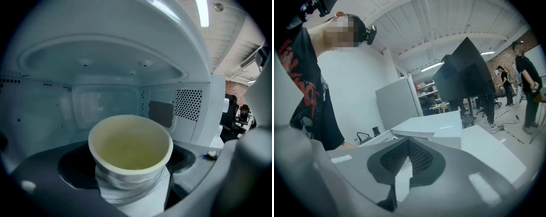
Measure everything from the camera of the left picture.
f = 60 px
Query: Tell me the distance from the viewpoint to the surface at [189, 91]. Say it as you would aloud.
Result: twelve centimetres
Query: Determine whether the surface at [168, 93] or the surface at [180, 94] is closer to the camera.
Result: the surface at [180, 94]
Query: Of the two, the surface at [193, 104] and the surface at [78, 103], which one is farther back?
Result: the surface at [78, 103]
Query: Depth to the surface at [179, 129], please. Say it as you would aloud.
Result: fourteen centimetres
Query: Depth of the surface at [157, 98] from the viewer? Say it as you would aloud.
Result: twenty-one centimetres
